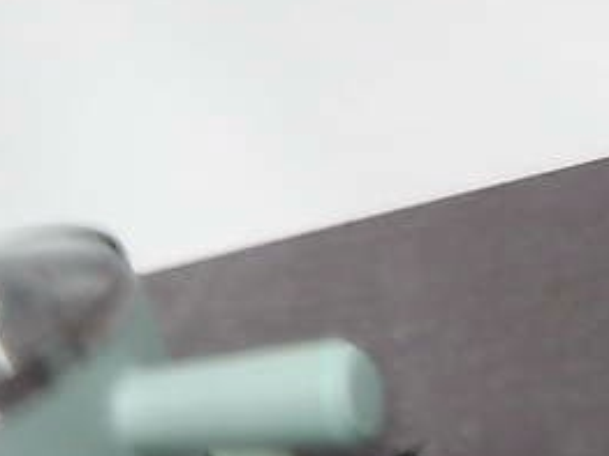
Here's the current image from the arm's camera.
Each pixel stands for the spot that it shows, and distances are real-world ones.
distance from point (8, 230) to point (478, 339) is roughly 44.2 cm
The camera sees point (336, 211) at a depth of 79.4 cm.
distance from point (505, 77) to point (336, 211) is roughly 16.2 cm
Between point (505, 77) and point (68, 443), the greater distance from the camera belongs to point (505, 77).
